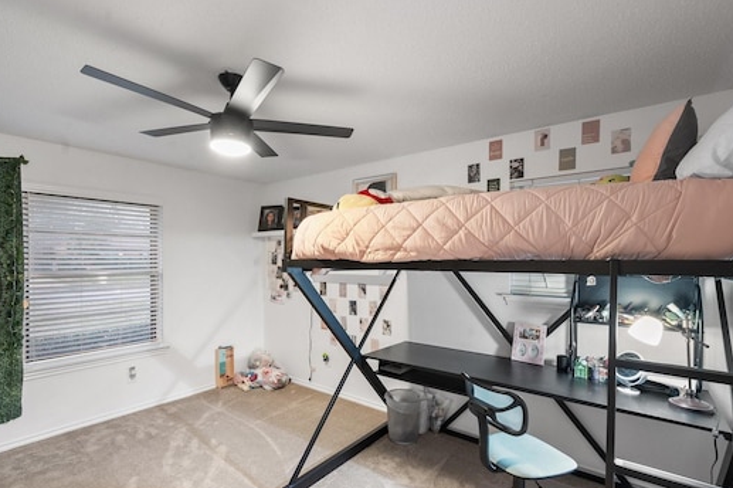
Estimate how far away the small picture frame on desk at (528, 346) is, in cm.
244.9
